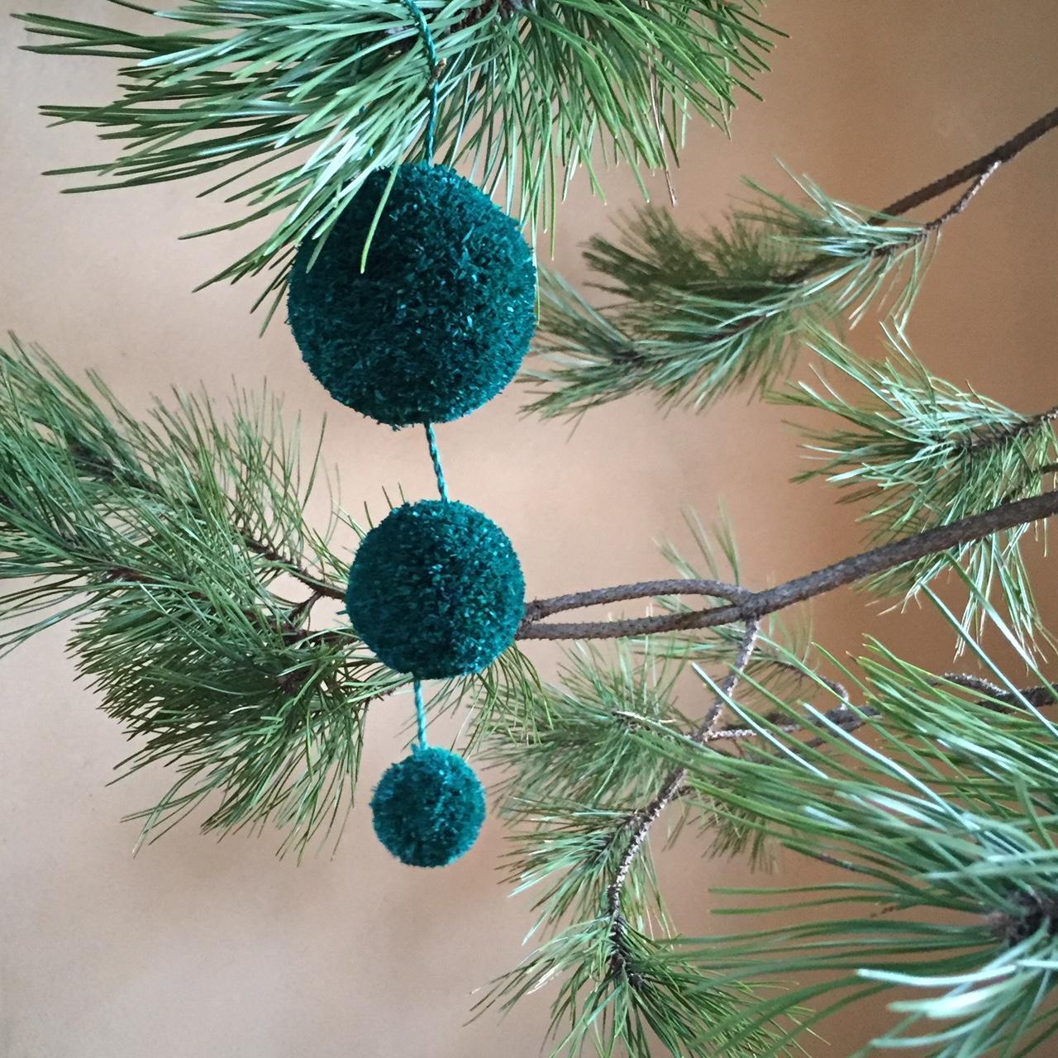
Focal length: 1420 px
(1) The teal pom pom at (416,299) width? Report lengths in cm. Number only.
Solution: 5.6
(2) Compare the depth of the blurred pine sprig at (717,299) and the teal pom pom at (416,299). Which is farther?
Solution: blurred pine sprig
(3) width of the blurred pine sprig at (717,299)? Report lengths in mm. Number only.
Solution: 71
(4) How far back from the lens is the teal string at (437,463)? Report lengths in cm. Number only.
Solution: 36.0
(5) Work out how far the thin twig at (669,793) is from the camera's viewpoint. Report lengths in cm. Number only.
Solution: 45.0
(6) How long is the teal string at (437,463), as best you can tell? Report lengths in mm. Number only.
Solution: 21
